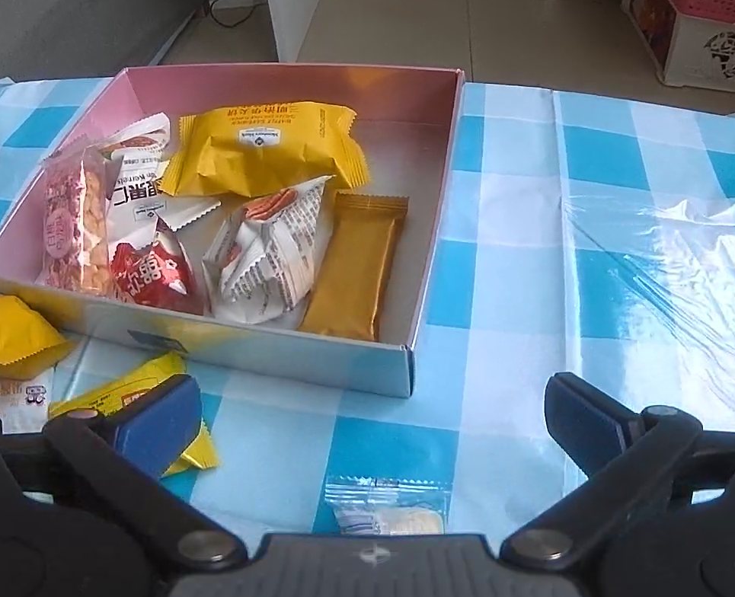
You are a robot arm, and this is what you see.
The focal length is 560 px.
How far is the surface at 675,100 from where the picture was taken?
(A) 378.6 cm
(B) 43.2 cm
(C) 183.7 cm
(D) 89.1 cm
(D) 89.1 cm

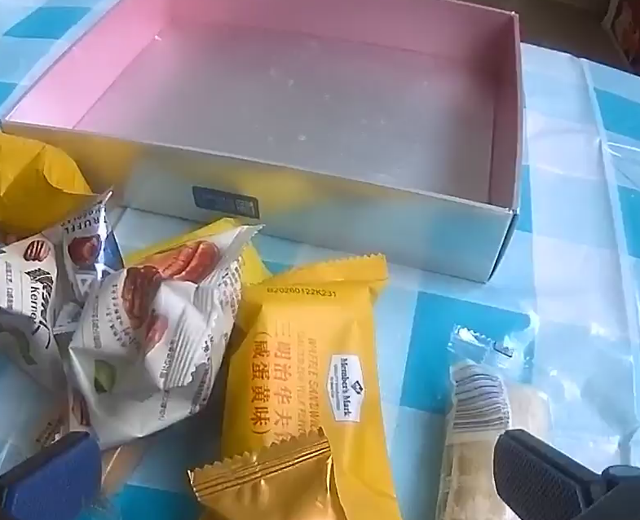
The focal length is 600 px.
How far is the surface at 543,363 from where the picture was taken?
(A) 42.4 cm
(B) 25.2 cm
(B) 25.2 cm

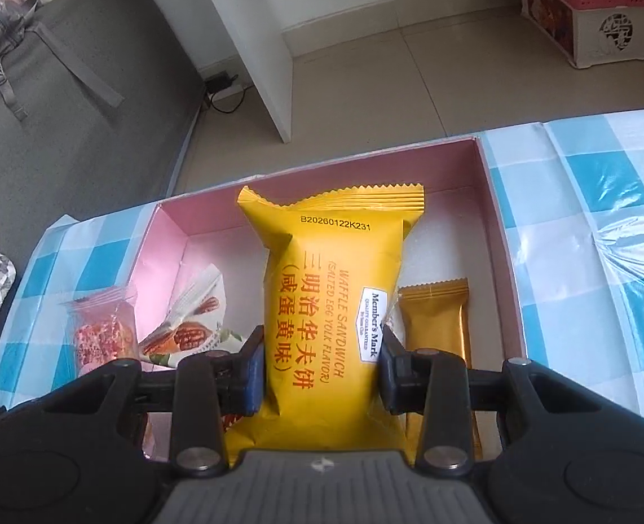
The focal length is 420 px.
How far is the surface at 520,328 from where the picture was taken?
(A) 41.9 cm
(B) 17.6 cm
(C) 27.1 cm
(B) 17.6 cm

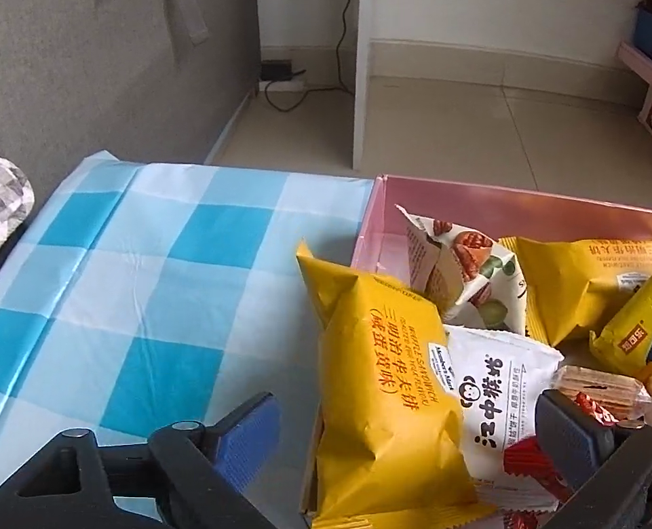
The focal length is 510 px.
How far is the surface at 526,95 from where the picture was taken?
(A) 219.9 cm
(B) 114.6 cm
(B) 114.6 cm

